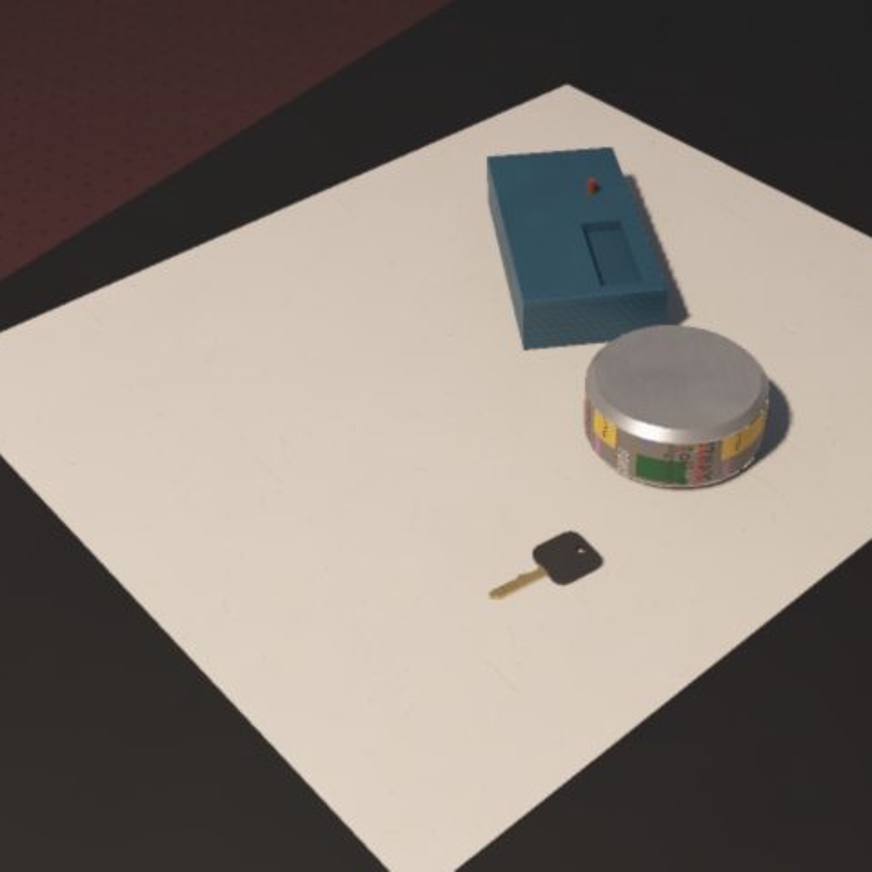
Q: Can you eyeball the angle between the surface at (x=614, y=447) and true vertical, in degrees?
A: 0°
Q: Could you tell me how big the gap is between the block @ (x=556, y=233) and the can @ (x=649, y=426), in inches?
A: 1.2 inches
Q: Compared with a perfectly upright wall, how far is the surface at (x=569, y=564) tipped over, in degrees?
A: 90°
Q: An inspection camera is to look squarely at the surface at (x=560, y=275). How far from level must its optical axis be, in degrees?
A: 90°
